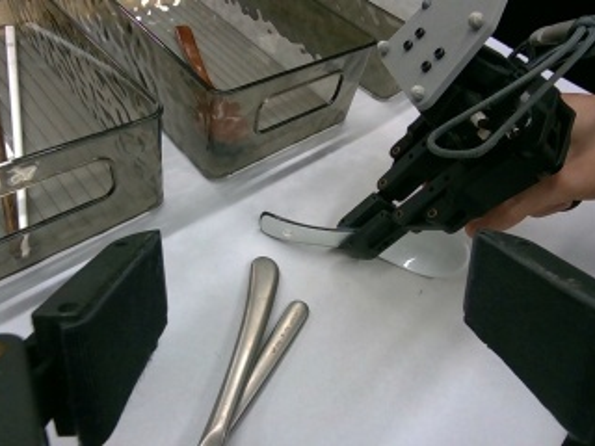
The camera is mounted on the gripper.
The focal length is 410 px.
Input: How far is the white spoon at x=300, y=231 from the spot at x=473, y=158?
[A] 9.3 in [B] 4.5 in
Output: [B] 4.5 in
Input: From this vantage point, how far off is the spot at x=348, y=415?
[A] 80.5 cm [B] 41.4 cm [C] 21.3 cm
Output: [C] 21.3 cm
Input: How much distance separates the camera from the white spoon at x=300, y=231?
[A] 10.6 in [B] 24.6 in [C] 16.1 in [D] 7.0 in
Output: [A] 10.6 in
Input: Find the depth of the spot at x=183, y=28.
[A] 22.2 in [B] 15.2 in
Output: [B] 15.2 in
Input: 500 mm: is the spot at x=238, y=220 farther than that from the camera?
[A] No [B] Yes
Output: [A] No
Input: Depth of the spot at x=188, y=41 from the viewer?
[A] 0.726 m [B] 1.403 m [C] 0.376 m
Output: [C] 0.376 m
